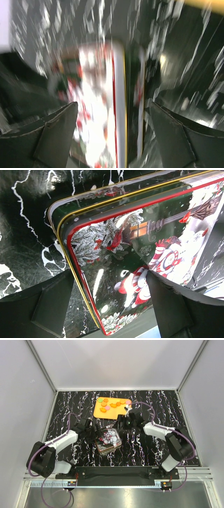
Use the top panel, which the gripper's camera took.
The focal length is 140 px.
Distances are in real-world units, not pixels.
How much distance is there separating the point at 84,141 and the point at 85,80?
0.297 ft

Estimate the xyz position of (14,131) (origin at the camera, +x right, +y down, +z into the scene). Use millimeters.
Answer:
(-51, 25, 75)

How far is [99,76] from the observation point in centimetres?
16.8

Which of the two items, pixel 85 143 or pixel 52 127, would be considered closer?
pixel 52 127

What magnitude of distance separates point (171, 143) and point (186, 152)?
0.019m

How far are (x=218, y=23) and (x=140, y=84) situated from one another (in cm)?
11.2

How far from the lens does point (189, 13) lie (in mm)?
164

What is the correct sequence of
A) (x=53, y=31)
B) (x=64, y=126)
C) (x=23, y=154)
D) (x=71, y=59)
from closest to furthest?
(x=23, y=154)
(x=64, y=126)
(x=71, y=59)
(x=53, y=31)

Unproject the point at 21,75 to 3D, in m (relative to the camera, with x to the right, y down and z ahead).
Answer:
(-0.168, -0.016, 0.265)

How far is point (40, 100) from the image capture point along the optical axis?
20.4 cm

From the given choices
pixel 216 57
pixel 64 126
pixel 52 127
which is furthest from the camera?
pixel 216 57

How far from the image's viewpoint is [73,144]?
0.229 metres

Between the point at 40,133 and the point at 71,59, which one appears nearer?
the point at 40,133

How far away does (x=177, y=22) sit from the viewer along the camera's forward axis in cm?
17.3

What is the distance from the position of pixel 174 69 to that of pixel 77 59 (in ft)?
0.417

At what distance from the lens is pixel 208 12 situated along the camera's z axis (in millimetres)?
153

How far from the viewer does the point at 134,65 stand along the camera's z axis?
217 millimetres

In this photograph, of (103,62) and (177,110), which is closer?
(103,62)

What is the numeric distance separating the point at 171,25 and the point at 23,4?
448mm

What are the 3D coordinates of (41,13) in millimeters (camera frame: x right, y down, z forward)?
(-182, -183, 370)

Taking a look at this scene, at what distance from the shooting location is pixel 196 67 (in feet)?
0.542

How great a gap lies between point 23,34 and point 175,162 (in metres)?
0.528

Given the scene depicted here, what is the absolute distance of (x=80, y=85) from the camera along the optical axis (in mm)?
196
